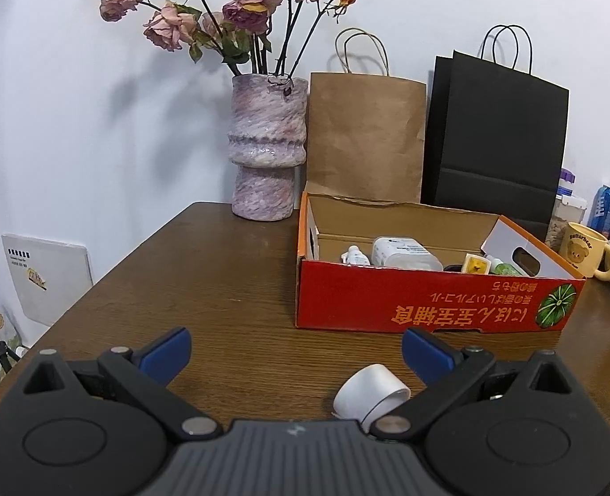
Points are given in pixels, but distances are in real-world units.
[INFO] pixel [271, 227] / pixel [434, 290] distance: 32 cm
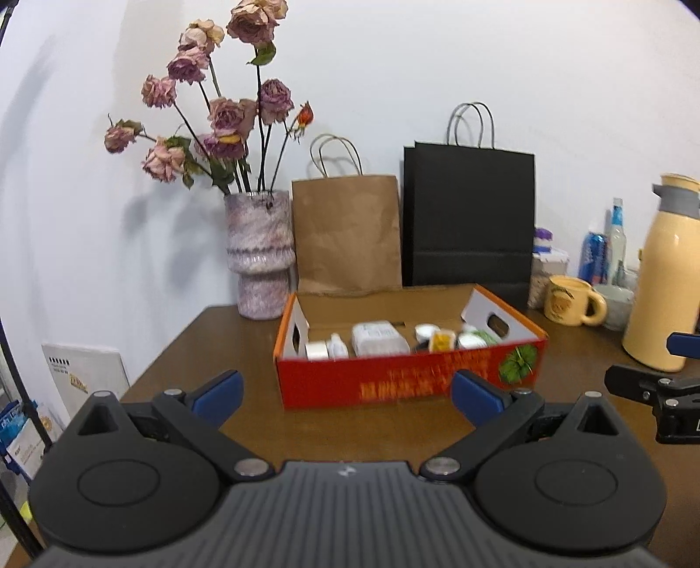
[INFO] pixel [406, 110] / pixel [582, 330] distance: 57 cm
